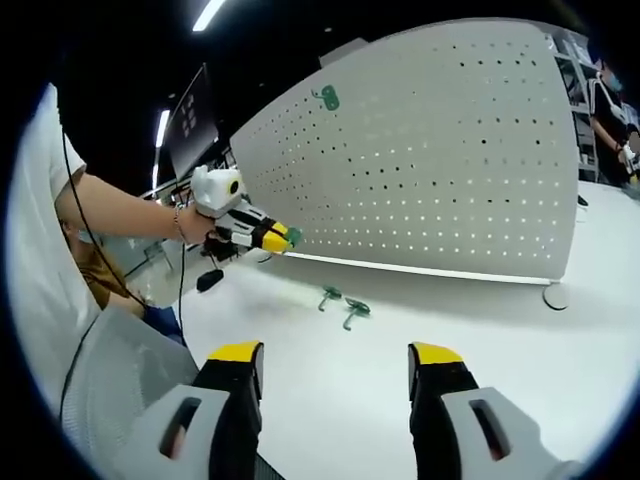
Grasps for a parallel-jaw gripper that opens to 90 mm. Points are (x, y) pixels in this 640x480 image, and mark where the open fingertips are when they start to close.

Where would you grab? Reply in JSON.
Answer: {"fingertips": [[317, 301], [345, 286]]}

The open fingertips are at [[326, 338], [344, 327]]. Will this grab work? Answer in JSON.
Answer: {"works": false, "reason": "misses"}

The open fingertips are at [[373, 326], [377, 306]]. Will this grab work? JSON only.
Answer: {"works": false, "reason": "misses"}

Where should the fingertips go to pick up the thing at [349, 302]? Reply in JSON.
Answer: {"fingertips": [[350, 318], [366, 299]]}

